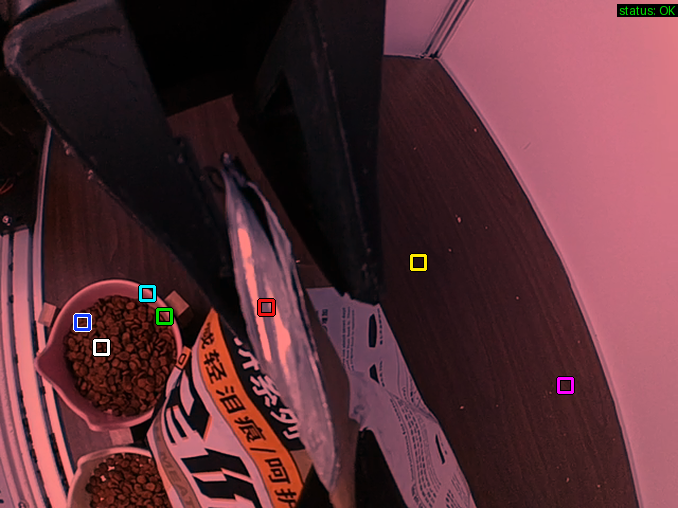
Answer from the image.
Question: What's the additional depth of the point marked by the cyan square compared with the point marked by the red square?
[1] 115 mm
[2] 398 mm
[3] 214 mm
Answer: 3

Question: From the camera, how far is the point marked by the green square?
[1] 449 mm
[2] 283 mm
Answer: 2

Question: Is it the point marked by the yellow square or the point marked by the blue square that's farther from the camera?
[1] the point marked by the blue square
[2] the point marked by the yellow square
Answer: 2

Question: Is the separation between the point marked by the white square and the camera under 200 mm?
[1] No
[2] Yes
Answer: 1

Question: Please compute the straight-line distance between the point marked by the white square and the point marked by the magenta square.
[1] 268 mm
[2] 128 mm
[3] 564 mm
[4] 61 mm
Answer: 3

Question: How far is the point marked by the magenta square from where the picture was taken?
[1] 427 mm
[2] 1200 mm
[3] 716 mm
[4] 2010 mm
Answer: 1

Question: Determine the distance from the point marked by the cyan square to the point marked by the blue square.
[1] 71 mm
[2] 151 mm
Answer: 1

